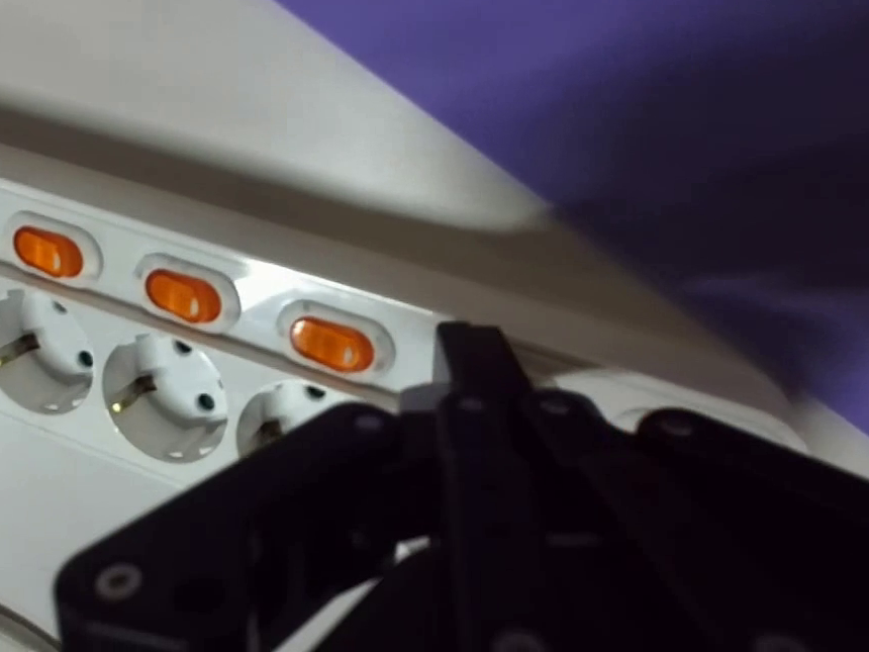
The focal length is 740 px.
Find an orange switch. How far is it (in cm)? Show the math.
Pixel: (50, 254)
Edges: (14, 241), (83, 264)
Span in pixels = √((83 - 14)² + (264 - 241)²) = 73 px
Physical span ≈ 2.1 cm
Distance = focal length · physical span / span in pixels = 740 · 2.1 / 73 = 21.3 cm
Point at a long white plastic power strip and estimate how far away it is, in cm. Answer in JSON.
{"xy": [167, 392], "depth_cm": 22.8}
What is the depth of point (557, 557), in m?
0.091
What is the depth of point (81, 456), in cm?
28.0
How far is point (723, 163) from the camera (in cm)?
18.0
